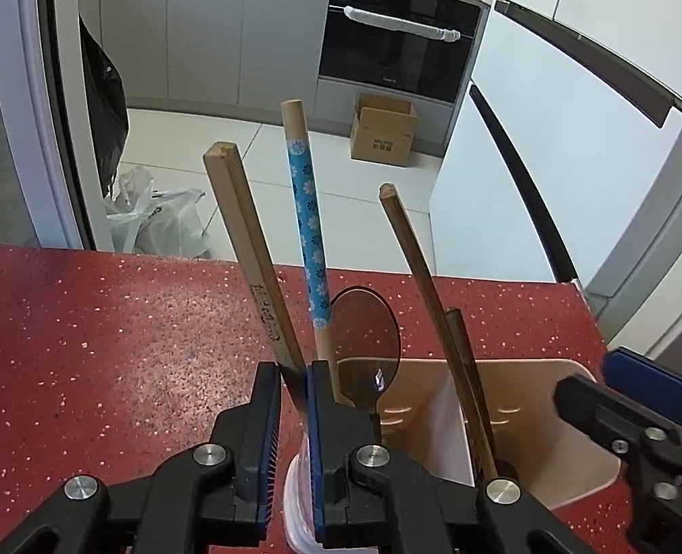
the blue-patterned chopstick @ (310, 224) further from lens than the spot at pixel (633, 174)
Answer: no
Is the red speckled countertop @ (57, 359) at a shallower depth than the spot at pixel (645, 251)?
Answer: yes
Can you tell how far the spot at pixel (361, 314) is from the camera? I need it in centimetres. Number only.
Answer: 16.0
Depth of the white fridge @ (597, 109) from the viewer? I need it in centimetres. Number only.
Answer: 49.1
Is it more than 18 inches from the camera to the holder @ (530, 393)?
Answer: no
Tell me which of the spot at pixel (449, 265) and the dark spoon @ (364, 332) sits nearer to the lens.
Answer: dark spoon @ (364, 332)
